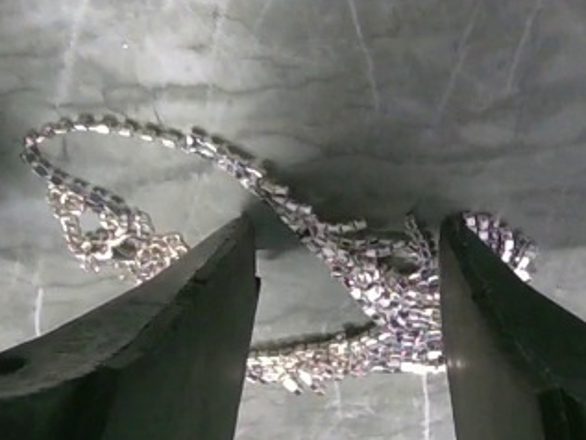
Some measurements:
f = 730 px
Check which of point (390, 333) and point (222, 58) is farther from the camera. Tell me briefly.
Point (390, 333) is the farther one.

How much extra depth does point (346, 435) have over point (265, 278) in centimeters? Tell me briefly.
My estimate is 4.0 cm.

Quick one: point (348, 233) or point (403, 100), which is farther out from the camera? Tell me briefly.
Probably point (348, 233).

Under 6.4 cm from the camera, point (537, 296)?
No

Please determine how far apart point (537, 296) and point (348, 233) are. I need it in centimeters. Tell me briefly.
The distance is about 5.7 cm.

What's the as-the-crow-flies distance from point (346, 435) to point (265, 278) in centimeters? Tell me briefly.
Around 6.4 cm.

